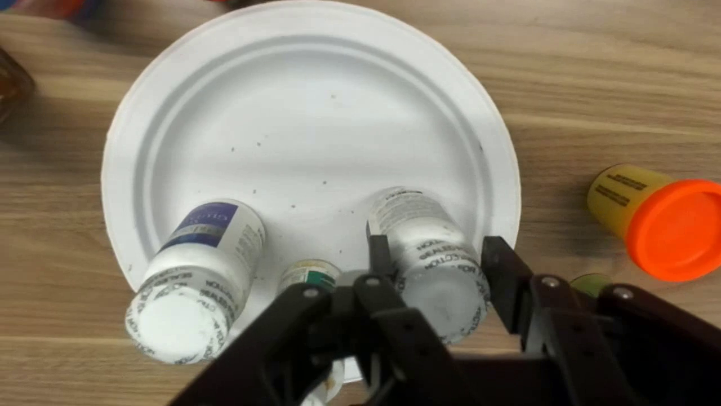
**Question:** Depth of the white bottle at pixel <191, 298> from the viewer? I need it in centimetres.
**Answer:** About 16.1 cm.

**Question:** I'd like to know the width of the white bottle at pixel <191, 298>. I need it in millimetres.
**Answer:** About 43 mm.

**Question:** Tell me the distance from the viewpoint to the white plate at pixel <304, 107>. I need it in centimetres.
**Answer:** About 21.7 cm.

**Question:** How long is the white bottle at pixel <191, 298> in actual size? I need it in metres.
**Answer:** About 0.089 m.

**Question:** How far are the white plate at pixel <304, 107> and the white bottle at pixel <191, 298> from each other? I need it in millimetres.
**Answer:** About 110 mm.

